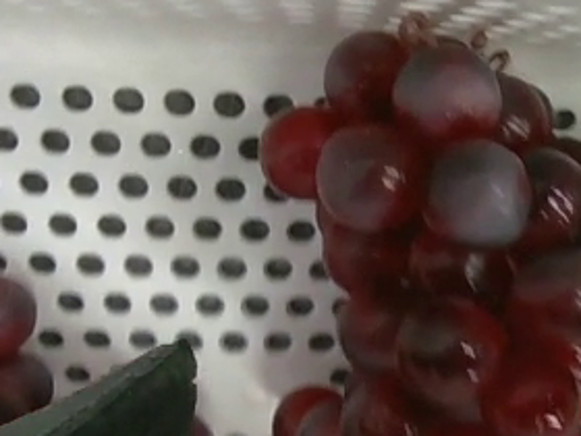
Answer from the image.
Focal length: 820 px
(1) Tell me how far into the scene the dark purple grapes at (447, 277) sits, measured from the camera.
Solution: In camera coordinates, the dark purple grapes at (447, 277) has a depth of 154 mm.
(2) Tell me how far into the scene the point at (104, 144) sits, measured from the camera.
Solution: In camera coordinates, the point at (104, 144) has a depth of 213 mm.
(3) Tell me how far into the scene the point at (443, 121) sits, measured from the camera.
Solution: In camera coordinates, the point at (443, 121) has a depth of 146 mm.
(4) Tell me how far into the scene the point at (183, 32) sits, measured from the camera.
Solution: In camera coordinates, the point at (183, 32) has a depth of 196 mm.
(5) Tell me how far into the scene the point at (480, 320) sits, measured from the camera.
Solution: In camera coordinates, the point at (480, 320) has a depth of 149 mm.
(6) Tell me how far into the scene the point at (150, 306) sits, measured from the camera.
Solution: In camera coordinates, the point at (150, 306) has a depth of 223 mm.
